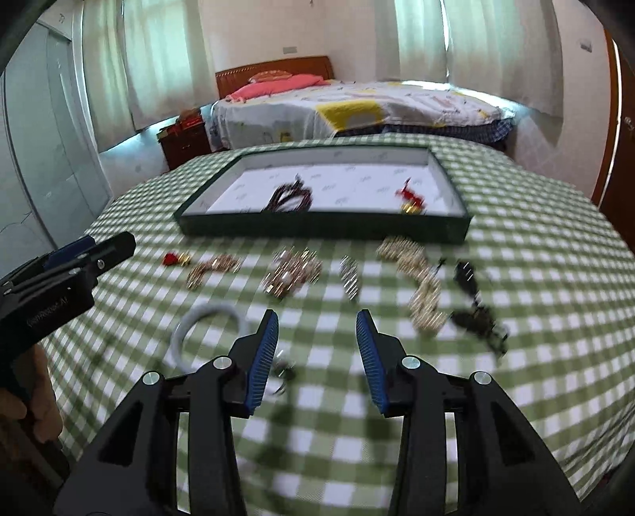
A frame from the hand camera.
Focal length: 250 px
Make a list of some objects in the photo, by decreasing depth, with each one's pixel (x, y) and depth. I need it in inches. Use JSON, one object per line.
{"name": "red pillow", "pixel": [270, 76], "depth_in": 72.6}
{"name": "red pillow", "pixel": [253, 90], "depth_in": 69.5}
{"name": "bed", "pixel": [339, 108], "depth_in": 23.9}
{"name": "dark brown bracelet", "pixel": [284, 193], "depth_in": 12.9}
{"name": "red gold trinket", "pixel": [414, 203], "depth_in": 10.2}
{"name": "rose gold brooch", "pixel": [222, 262], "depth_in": 9.1}
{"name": "silver hair clip", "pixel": [348, 272], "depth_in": 8.2}
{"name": "rose gold brooch", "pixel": [291, 270], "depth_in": 7.9}
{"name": "beige beaded hair clip", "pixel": [410, 258], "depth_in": 7.8}
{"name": "white bangle bracelet", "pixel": [174, 351], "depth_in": 6.1}
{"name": "silver hair clip", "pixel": [282, 368], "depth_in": 5.9}
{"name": "black hair clip", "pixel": [480, 321], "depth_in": 5.6}

